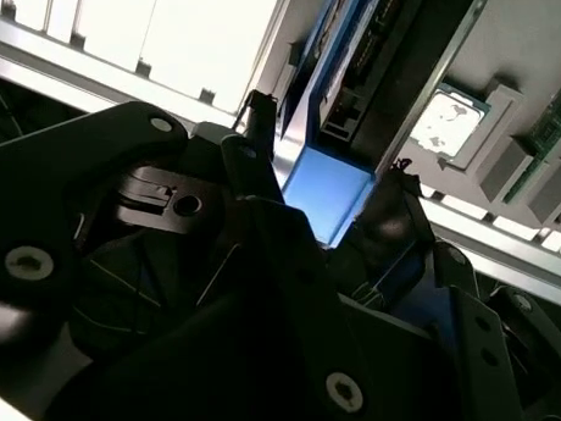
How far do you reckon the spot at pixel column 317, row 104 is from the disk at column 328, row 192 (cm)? 2.9cm
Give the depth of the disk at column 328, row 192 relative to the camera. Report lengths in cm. 13.2cm
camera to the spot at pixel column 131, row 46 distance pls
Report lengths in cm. 27.0cm
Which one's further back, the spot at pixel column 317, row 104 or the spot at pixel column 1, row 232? the spot at pixel column 317, row 104
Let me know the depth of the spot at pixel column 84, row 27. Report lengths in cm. 26.6cm
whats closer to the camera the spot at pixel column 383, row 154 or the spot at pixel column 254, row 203 the spot at pixel column 254, row 203
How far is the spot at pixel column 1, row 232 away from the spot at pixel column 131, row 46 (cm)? 23.2cm
